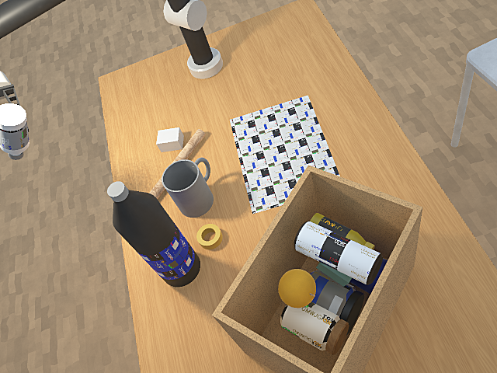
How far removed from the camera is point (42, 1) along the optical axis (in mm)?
1014

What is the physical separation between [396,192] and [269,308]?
36.8cm

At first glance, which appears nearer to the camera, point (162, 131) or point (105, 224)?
point (162, 131)

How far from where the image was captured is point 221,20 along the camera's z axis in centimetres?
269.3

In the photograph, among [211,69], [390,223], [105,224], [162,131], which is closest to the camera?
[390,223]

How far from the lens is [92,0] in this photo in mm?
3128

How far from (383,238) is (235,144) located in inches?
18.22

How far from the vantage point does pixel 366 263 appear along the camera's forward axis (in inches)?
28.06

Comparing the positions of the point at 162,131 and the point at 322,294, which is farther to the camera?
the point at 162,131

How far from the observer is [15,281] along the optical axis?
6.605 ft

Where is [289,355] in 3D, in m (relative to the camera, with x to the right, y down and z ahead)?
(0.056, 0.232, 0.650)

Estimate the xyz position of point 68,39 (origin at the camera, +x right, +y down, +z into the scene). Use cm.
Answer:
(-111.4, -91.2, 293.9)

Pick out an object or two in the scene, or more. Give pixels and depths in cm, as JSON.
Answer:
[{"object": "bottle", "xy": [13, 130], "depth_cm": 90.4}]

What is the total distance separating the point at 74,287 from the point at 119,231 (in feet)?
4.159

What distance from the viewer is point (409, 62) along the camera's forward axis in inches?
86.42

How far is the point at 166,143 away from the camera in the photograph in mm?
1185

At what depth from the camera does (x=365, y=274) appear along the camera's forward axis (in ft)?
2.339

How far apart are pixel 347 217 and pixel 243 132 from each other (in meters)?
0.419
